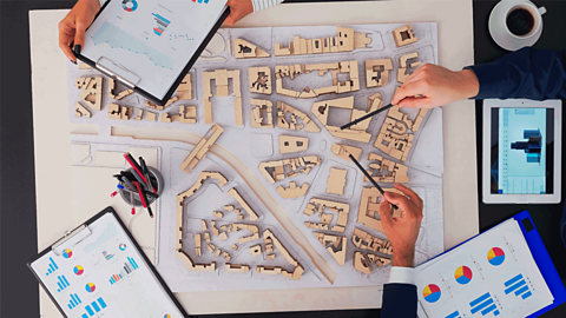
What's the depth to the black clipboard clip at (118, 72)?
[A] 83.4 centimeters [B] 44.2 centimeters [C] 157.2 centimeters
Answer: A
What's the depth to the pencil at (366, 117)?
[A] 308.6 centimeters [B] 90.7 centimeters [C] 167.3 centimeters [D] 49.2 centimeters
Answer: B
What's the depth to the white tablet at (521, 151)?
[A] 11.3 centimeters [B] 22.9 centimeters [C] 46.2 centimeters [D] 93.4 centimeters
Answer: D
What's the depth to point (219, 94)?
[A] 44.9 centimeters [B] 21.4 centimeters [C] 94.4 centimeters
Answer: C
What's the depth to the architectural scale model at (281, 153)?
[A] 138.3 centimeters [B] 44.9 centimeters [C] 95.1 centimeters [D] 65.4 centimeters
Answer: C
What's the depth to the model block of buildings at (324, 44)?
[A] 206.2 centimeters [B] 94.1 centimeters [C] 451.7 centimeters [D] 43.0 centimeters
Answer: B
